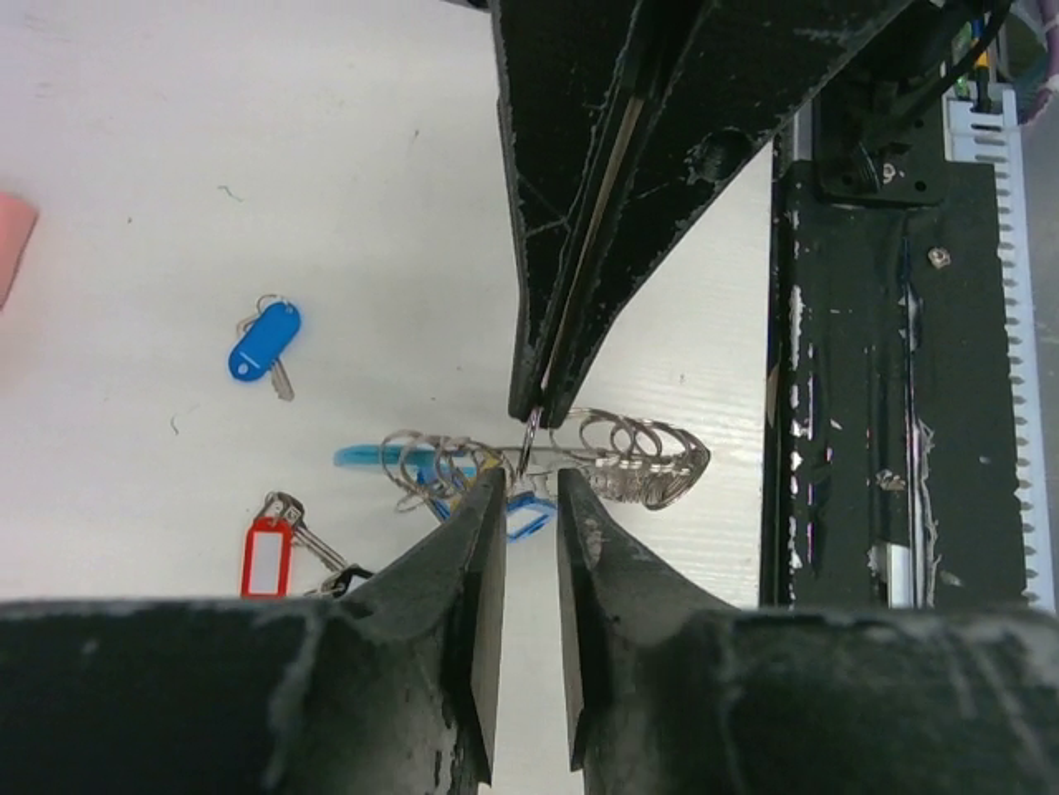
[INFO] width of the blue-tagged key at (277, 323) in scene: 2 cm
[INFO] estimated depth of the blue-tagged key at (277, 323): 34 cm
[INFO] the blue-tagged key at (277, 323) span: 5 cm
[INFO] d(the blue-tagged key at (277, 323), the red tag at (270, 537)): 11 cm
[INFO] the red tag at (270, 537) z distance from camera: 32 cm
